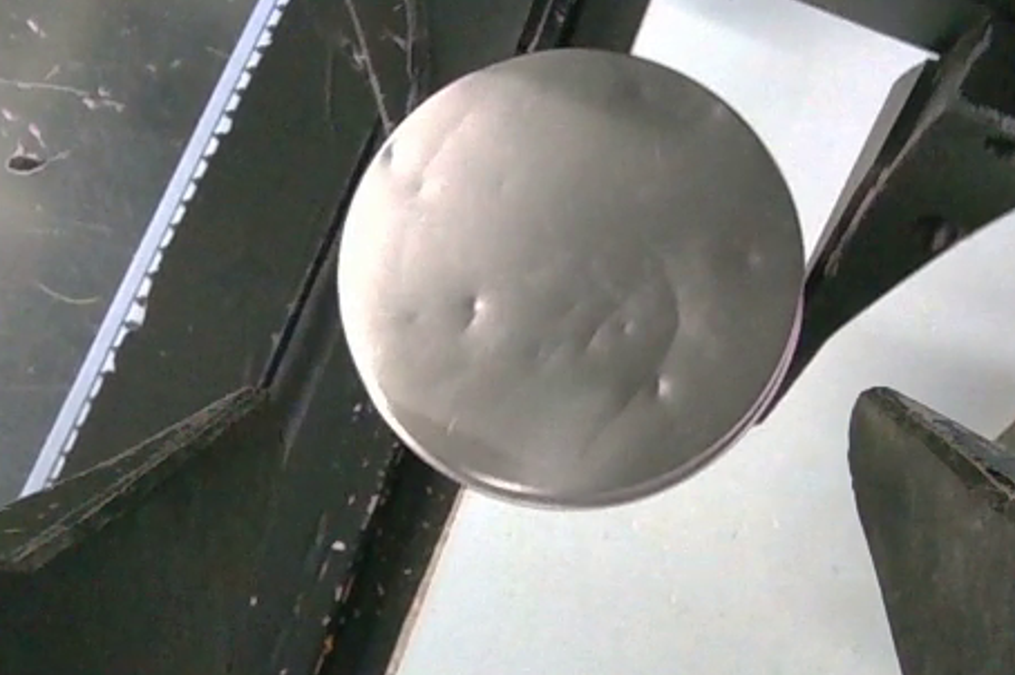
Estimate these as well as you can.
I need the width of the round silver metal disc near (573, 264). Answer in cm. Answer in a sentence.
The breadth of the round silver metal disc near (573, 264) is about 8.0 cm.

In this picture, how far from the camera is the round silver metal disc near (573, 264) (cm)? Answer in a sentence.
By my estimate, the round silver metal disc near (573, 264) is 16.8 cm from the camera.

